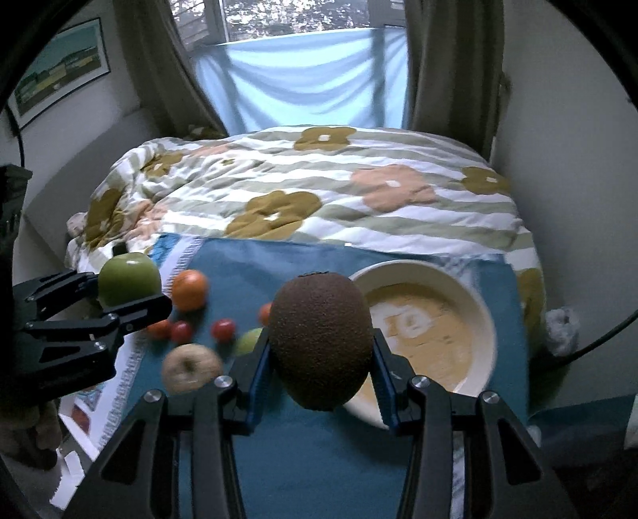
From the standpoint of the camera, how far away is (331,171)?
82.9 centimetres

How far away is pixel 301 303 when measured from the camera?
0.316ft

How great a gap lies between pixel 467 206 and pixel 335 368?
2.584 ft

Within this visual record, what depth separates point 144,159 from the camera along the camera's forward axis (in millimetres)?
889

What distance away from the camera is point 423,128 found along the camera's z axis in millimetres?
1102

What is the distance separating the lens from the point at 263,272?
0.350 meters

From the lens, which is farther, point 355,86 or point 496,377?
point 355,86

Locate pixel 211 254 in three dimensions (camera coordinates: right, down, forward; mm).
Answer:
(-184, -31, 386)

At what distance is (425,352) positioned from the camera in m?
0.249

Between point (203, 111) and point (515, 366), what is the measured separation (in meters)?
1.858

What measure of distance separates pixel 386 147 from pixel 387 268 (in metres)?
0.828

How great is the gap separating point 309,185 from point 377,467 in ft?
2.570

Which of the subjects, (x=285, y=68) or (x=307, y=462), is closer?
(x=307, y=462)

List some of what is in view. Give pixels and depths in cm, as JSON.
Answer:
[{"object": "flowered striped duvet", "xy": [319, 179], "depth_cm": 80.0}, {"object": "cream bowl", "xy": [484, 318], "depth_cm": 23.5}, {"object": "brown kiwi", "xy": [321, 338], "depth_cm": 8.7}]

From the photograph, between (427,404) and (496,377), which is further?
(496,377)

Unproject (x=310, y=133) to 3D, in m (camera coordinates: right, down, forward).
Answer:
(-0.043, -0.674, 1.045)

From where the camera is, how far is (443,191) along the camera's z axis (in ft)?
2.371

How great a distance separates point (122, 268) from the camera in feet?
0.391
